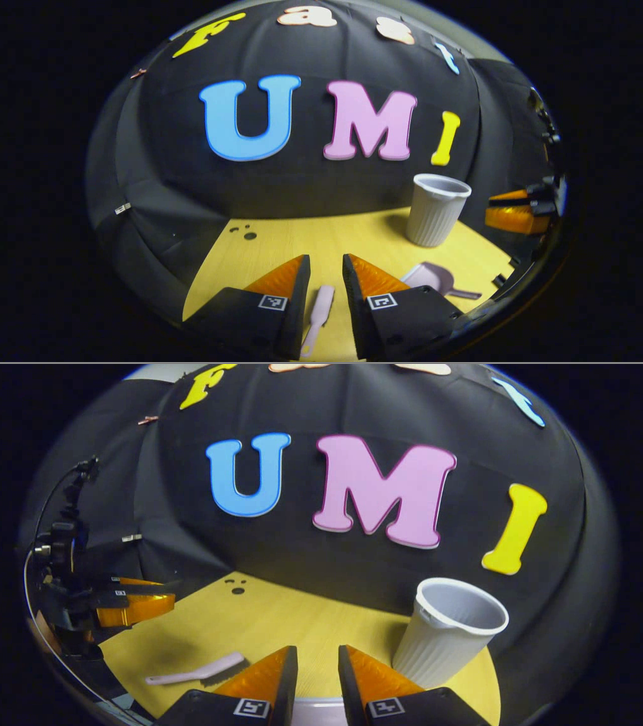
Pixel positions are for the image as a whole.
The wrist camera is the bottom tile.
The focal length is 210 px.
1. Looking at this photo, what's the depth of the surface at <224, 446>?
About 60.2 cm.
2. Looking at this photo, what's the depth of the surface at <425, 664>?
About 32.6 cm.
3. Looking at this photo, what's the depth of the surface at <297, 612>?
About 64.9 cm.
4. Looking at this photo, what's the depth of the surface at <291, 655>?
About 11.6 cm.
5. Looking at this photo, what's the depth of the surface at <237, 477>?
About 63.4 cm.
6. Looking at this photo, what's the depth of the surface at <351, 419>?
About 45.2 cm.
